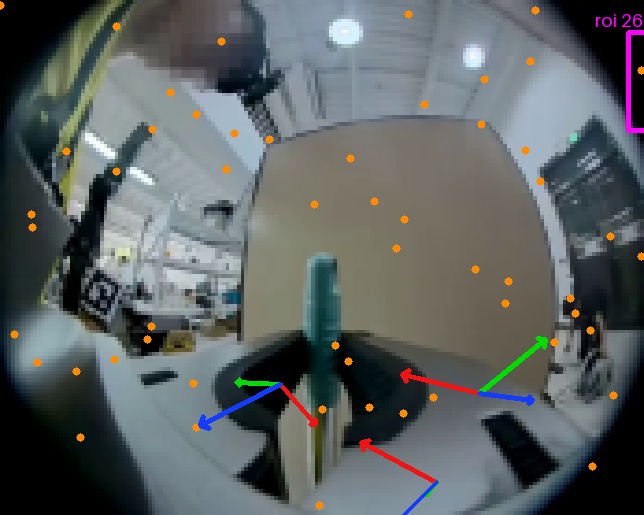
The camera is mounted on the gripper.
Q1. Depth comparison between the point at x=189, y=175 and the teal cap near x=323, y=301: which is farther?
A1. point at x=189, y=175

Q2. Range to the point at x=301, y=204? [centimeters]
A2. 40.4

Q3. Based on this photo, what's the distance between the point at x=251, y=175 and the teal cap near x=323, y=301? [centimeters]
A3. 206.5

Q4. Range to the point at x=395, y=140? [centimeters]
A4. 37.2

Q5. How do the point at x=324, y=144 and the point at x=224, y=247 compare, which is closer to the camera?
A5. point at x=324, y=144

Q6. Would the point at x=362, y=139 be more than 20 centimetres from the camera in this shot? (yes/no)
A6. Yes.

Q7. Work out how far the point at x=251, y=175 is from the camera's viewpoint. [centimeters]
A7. 165.1

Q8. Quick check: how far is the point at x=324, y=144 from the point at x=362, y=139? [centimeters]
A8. 12.6

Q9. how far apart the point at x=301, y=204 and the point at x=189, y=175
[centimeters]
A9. 300.0

